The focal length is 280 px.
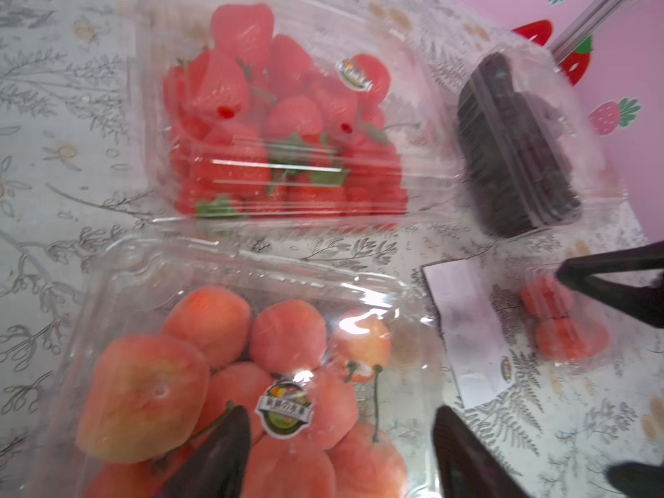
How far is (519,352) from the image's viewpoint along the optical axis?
10.24 inches

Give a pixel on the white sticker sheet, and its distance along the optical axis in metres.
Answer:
(465,327), 0.242 metres

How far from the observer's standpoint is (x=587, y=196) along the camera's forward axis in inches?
9.90

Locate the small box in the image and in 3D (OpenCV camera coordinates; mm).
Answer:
(565,340), at (218, 81, 247)

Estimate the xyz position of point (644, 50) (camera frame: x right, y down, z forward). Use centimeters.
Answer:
(61.7, -36.7, 53.0)

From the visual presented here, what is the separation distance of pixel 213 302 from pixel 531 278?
0.29 metres

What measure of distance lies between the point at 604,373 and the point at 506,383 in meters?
0.17

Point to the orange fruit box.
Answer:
(257,335)

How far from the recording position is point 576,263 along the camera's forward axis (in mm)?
163

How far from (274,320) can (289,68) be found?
0.16 meters

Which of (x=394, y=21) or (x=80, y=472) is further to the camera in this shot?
(x=394, y=21)

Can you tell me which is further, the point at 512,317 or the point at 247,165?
the point at 512,317

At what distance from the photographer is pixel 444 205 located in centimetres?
29.3

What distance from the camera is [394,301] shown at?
228 millimetres

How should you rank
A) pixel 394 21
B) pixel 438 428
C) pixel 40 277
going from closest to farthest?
pixel 438 428, pixel 40 277, pixel 394 21

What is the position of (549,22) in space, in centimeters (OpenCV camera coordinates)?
(48.4, -47.0, 60.9)

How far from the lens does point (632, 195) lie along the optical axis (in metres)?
0.54

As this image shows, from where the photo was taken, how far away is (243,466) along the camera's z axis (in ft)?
0.29

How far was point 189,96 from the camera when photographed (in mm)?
162

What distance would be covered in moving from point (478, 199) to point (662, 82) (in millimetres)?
547
